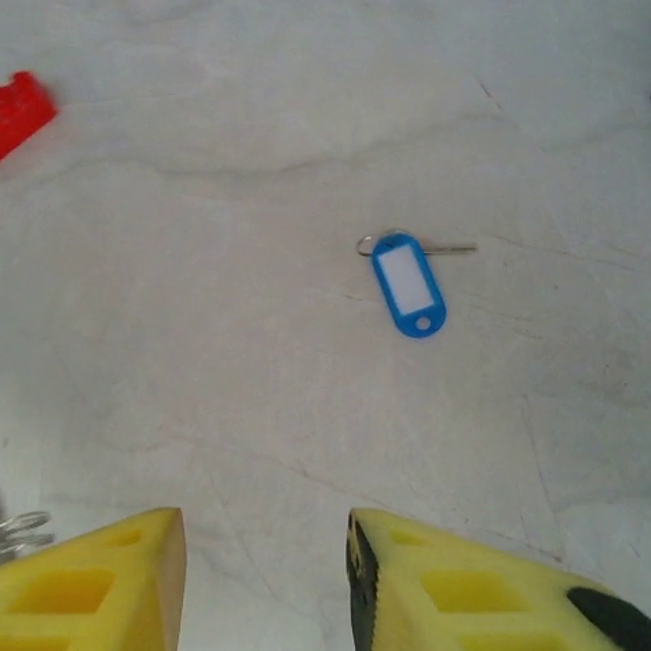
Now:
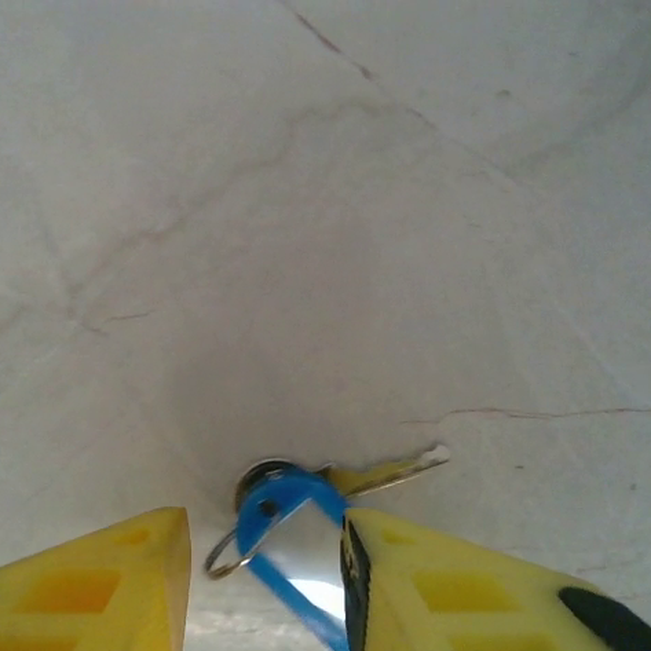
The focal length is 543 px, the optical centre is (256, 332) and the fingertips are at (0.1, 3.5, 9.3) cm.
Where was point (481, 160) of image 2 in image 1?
[541, 146]
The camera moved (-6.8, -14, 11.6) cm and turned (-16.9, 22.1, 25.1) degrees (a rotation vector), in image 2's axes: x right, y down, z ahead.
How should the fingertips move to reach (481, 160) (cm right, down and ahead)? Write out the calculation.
In image 1: (541, 146)
Lens distortion: small
With the camera's turn undone = (541, 146) rotated by (16.9, -22.1, -25.1) degrees = (195, -100)
Disparity in x = 195 − 481 = -286 px
Pixels from centre = 195 − 256 = -61 px
Depth = (focal length × move right − pixels from centre × move ahead) ÷ disparity = (543 × (-6.8) − (-61) × 11.6) ÷ (-286) = (-3692.4 − (-707.6)) ÷ (-286) = -2984.8 ÷ (-286) = 10.4 cm
Right of the camera = (x − centre x) × depth ÷ focal length = (481 − 256) × 10.4 ÷ 543 = 4.3 cm
Down from the camera = (y − centre y) × depth ÷ focal length = (160 − 332) × 10.4 ÷ 543 = -3.3 cm
From the fingertips = (right, down, depth) − fingertips = (4.3, -3.3, 10.4) − (0.1, 3.5, 9.3) = (4.2, -6.8, 1.1) cm
If I closed now, would that point be between the fingertips? no
